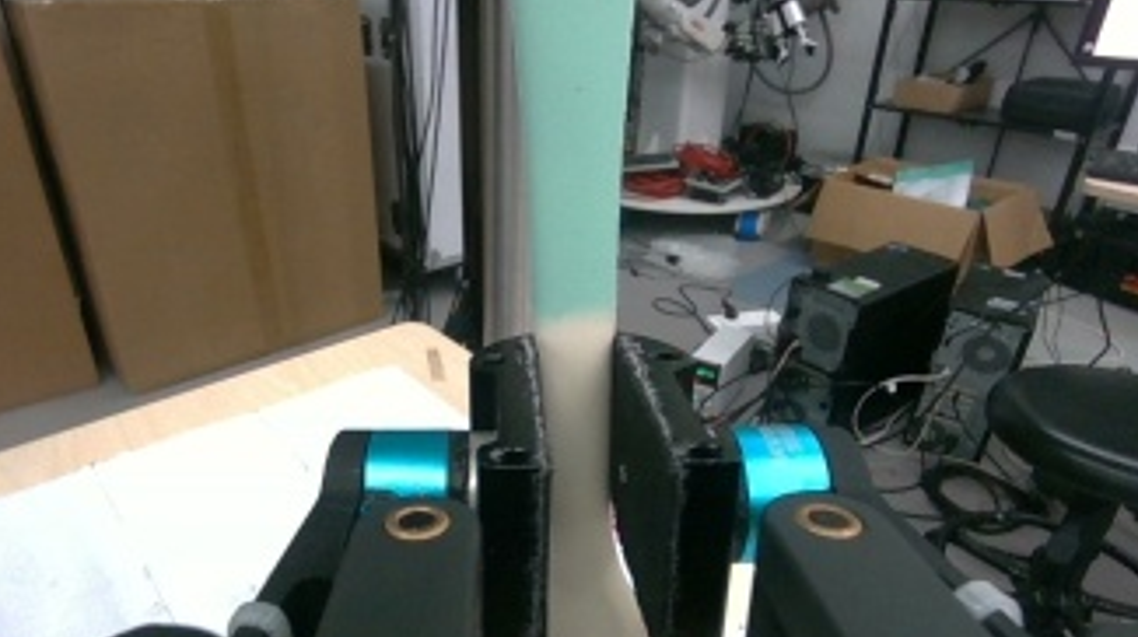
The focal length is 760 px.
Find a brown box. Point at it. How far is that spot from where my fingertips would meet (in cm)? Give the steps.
Where the fingertips would meet: pixel (556, 418), depth ≈ 11.2 cm
Brown box: pixel (201, 99), depth ≈ 174.8 cm
Ahead = object depth - fingertip depth = 174.8 - 11.2 = 163.6 cm
Right of the fingertips ≈ -68.8 cm
Down from the fingertips ≈ -63.9 cm
Total distance = sqrt(ahead^2 + right^2 + down^2) = sqrt(163.6^2 + (-68.8)^2 + (-63.9)^2) = 188.6 cm
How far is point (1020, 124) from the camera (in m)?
2.50
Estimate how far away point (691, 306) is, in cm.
237.8
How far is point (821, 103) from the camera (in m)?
3.21
